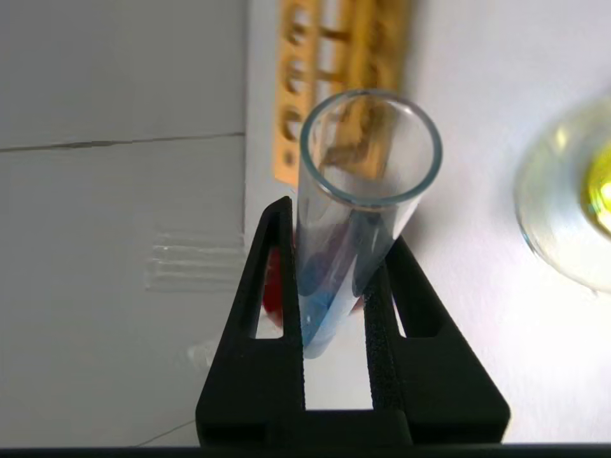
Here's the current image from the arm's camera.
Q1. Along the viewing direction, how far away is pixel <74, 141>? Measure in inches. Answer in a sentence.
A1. Pixel <74, 141> appears at a camera distance of 14.9 inches.

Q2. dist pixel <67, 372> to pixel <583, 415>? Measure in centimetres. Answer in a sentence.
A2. As the crow flies, pixel <67, 372> to pixel <583, 415> is 48.7 centimetres.

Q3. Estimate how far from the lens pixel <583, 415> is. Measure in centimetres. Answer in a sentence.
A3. In camera coordinates, pixel <583, 415> has a depth of 24.5 centimetres.

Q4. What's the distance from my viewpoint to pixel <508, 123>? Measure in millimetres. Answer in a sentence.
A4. Pixel <508, 123> has a depth from the camera of 248 millimetres.

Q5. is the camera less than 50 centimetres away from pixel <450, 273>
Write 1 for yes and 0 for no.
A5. 1

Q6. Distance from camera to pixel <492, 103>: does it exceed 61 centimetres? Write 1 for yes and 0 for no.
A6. 0

